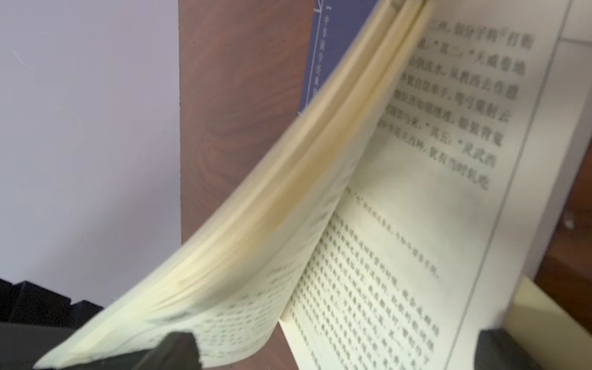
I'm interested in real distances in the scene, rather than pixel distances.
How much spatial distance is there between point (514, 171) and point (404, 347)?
71 mm

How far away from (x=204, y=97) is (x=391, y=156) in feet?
1.08

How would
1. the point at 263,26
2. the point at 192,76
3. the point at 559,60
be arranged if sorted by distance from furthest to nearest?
the point at 192,76, the point at 263,26, the point at 559,60

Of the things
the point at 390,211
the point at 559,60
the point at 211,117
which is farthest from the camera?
the point at 211,117

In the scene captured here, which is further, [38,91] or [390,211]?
[38,91]

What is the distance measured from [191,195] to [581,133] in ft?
1.51

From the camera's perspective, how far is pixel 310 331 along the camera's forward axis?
19.2 cm

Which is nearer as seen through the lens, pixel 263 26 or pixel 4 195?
pixel 263 26

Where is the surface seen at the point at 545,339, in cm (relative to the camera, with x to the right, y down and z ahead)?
(6.2, 3.5, 9.1)

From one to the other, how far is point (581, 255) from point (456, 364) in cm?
4.8

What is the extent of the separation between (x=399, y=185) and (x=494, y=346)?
0.06 m

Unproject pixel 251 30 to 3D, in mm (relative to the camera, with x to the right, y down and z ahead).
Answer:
(-34, -113, 271)

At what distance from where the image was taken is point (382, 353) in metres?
0.14

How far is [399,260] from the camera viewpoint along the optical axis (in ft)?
0.43

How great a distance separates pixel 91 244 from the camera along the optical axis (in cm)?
57.3

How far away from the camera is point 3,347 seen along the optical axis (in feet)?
0.52

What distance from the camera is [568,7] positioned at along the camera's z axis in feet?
0.25

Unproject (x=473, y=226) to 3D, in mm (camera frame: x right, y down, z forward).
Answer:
(52, 11, 104)

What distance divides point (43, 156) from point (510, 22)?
1.994 feet

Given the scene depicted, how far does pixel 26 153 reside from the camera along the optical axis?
20.70 inches

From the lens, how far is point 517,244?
9.3 centimetres

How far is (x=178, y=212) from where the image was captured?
2.023 ft

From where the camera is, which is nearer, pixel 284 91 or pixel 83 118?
pixel 284 91
